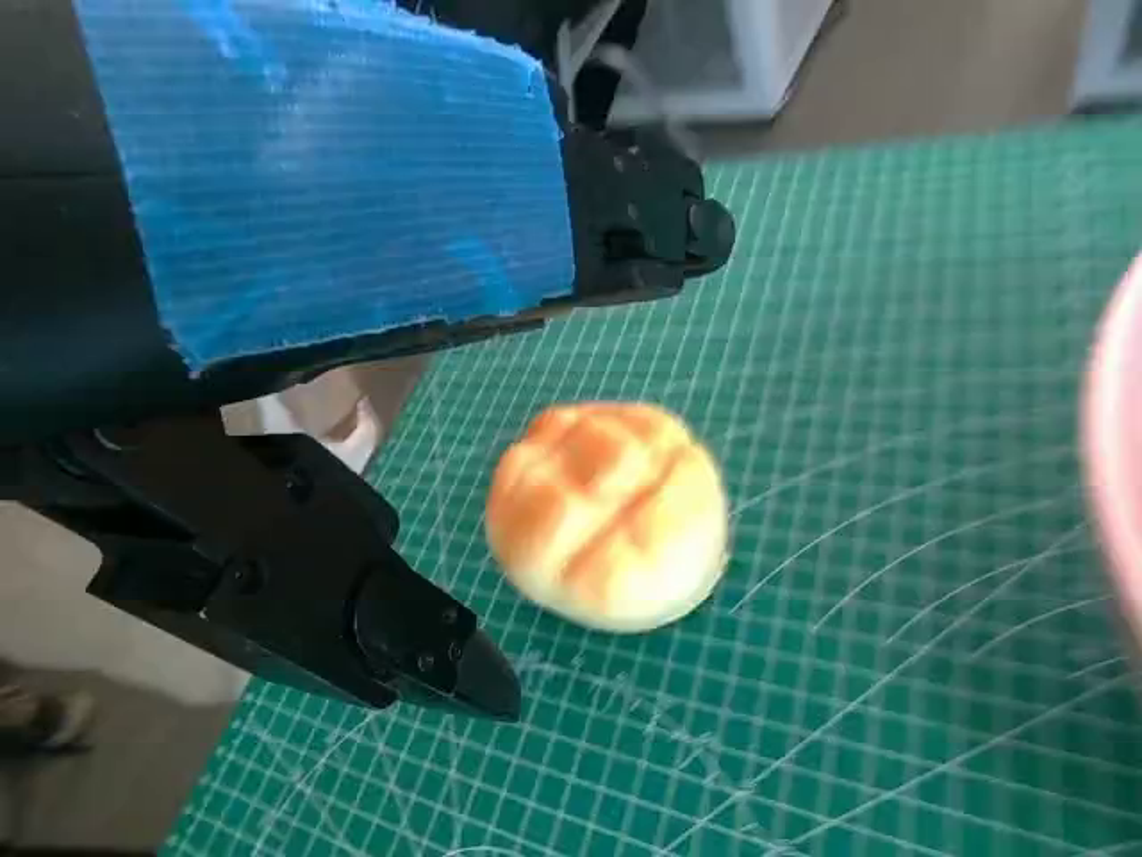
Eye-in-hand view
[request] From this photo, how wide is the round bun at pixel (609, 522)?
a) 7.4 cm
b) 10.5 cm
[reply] a
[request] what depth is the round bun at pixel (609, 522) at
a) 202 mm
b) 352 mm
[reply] a
